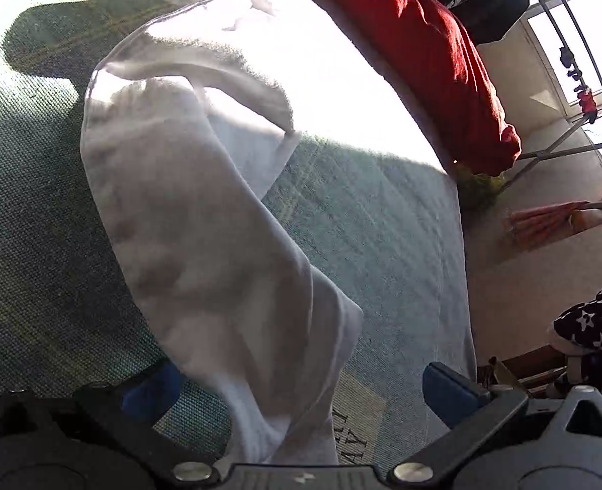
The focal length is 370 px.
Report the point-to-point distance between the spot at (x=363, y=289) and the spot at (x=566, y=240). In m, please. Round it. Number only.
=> 1.62
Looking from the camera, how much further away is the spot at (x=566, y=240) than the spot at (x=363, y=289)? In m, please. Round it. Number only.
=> 1.14
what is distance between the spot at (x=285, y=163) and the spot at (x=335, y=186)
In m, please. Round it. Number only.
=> 0.05
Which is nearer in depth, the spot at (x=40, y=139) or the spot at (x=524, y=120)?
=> spot at (x=40, y=139)
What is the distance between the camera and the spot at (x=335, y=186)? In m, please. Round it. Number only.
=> 0.28
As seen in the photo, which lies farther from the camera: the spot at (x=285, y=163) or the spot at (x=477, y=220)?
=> spot at (x=477, y=220)
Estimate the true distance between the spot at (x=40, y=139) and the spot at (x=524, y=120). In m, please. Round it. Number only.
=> 2.72
